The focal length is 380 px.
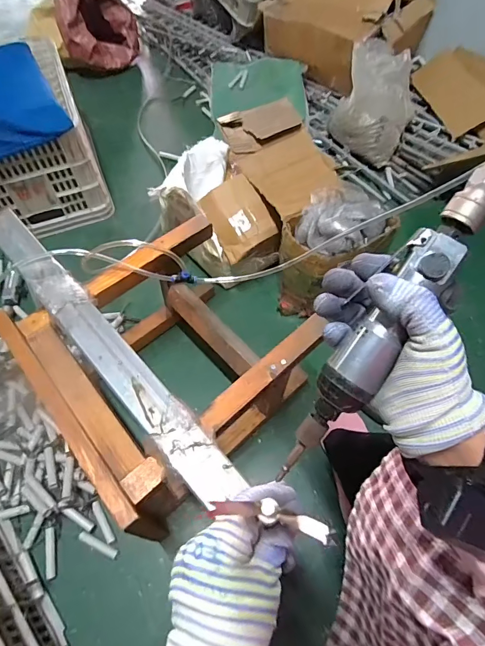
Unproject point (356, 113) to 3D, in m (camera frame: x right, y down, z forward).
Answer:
(0.347, -0.639, 1.149)

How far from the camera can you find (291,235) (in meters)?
0.79

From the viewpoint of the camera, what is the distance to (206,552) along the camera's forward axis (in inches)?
10.57

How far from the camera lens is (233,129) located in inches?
34.62

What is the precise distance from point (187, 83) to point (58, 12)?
506mm

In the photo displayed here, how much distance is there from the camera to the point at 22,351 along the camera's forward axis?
0.57 metres

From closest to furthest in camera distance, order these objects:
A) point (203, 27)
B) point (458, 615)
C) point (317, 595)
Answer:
point (458, 615) < point (317, 595) < point (203, 27)

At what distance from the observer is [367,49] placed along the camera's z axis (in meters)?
1.13

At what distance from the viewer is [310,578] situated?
64.7 cm

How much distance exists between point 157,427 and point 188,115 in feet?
4.14

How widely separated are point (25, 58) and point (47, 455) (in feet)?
3.34

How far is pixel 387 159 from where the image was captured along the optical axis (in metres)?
1.17

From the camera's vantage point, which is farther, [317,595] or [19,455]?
[19,455]

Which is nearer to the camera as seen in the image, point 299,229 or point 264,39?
point 299,229

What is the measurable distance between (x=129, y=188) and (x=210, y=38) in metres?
0.87

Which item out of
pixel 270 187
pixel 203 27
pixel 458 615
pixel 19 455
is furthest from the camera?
pixel 203 27

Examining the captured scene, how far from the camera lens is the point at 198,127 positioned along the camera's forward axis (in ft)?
4.35

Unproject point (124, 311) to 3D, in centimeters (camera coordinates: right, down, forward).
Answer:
(-29.0, -2.9, 93.8)

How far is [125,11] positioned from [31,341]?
1.61 m

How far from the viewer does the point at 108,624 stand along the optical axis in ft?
2.13

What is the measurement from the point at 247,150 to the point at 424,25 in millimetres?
888

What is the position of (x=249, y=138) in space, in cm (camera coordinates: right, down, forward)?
(1.5, -43.3, 88.3)
